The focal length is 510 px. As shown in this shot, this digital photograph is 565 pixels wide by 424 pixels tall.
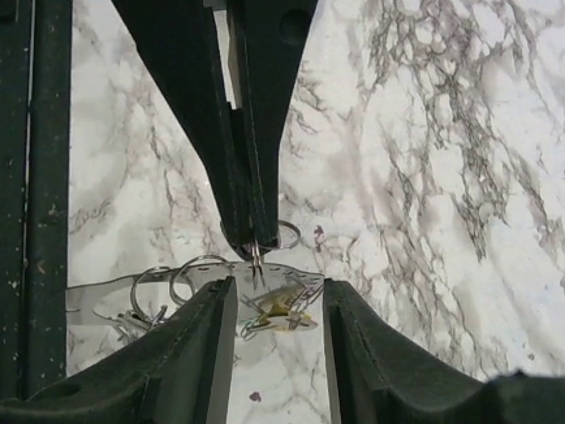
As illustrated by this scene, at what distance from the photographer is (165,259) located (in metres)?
0.41

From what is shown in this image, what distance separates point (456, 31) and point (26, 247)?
0.49 m

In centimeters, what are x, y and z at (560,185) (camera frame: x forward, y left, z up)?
(55.6, -30.9, 3.0)

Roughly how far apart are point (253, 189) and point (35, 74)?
35.7 centimetres

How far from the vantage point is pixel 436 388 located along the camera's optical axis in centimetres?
6.9

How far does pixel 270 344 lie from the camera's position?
0.42 m

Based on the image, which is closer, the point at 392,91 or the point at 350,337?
the point at 350,337

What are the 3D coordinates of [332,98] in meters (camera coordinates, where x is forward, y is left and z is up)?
(0.504, -0.049, 0.112)

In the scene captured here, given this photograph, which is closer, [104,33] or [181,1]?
[181,1]

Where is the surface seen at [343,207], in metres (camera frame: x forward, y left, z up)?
(0.472, -0.056, 0.004)

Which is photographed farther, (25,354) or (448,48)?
(448,48)

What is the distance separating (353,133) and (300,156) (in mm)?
63

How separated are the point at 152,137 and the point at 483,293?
1.119ft

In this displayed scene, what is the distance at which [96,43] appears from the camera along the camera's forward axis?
1.484 feet

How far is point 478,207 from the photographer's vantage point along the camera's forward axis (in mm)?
515

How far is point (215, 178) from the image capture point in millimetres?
150

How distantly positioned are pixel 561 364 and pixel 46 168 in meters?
0.51

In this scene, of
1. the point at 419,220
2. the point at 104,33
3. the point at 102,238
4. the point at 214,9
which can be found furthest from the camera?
the point at 419,220

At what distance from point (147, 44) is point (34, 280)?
327 mm

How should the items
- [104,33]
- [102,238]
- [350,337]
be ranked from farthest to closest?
[104,33] → [102,238] → [350,337]

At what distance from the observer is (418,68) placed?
21.48 inches

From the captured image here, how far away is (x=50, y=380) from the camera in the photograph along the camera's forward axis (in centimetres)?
37.0

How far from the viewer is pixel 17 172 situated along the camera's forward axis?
40.5 cm
